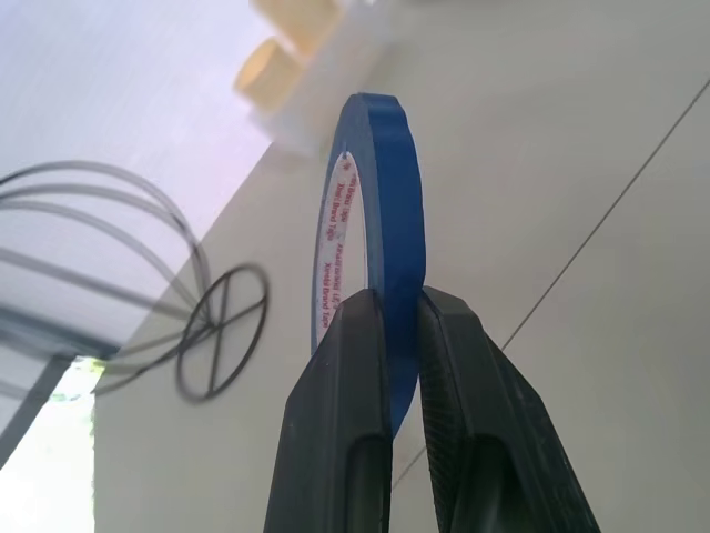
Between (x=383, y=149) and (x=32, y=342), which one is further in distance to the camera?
(x=32, y=342)

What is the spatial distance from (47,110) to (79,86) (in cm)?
4.8

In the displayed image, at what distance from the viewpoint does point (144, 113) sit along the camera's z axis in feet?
1.819

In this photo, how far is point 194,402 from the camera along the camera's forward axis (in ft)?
1.336

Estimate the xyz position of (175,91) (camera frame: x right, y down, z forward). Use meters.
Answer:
(-0.229, -0.226, 0.553)

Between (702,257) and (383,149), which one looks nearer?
(383,149)

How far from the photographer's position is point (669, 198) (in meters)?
0.192

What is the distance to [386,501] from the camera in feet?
0.197

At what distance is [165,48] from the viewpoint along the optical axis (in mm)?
524

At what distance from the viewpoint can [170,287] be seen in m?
0.587

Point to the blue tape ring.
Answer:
[371,239]

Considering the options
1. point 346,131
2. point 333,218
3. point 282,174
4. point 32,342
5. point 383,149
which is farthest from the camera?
point 32,342

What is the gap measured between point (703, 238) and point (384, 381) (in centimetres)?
17.9

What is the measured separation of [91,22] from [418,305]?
0.581 metres

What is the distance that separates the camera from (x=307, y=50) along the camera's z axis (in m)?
0.418

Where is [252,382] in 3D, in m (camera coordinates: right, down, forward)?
(-0.084, 0.094, 0.358)

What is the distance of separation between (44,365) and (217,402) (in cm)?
48.9

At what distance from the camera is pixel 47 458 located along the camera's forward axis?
0.699 metres
